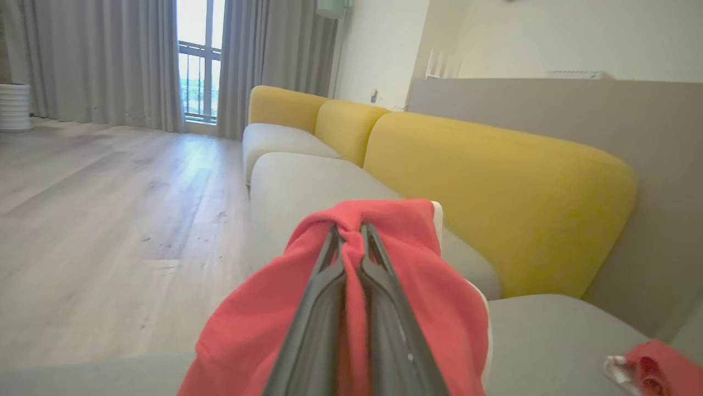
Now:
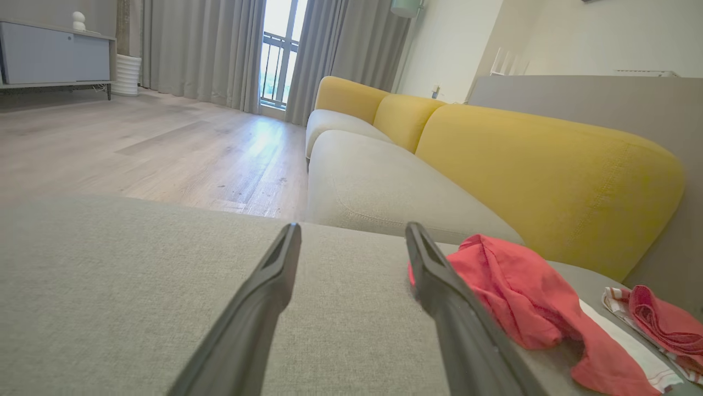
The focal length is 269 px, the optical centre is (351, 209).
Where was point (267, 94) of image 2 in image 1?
[192, 109]
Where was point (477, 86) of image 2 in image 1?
[415, 90]
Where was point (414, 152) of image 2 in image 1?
[362, 165]
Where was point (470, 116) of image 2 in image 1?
[418, 127]
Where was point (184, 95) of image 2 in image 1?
[92, 121]
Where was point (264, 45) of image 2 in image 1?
[182, 55]
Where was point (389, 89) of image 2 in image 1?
[325, 93]
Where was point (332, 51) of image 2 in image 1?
[259, 57]
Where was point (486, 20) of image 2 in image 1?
[415, 21]
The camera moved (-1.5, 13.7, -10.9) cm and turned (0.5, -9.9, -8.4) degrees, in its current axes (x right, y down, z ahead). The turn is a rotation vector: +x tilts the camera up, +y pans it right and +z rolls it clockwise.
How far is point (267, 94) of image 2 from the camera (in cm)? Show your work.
Same point in image 1: (192, 109)
Lens distortion: small
Without the rotation = (192, 109) rotated by (-0.5, 9.9, 8.4) degrees = (264, 102)
Disparity in y = 102 − 94 = 8 px, too small to triangulate
Estimated depth ≈ 348.4 cm
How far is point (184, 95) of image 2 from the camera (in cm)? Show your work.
Same point in image 1: (92, 121)
Lens distortion: too large to triangulate
Estimated depth ≈ 315.6 cm
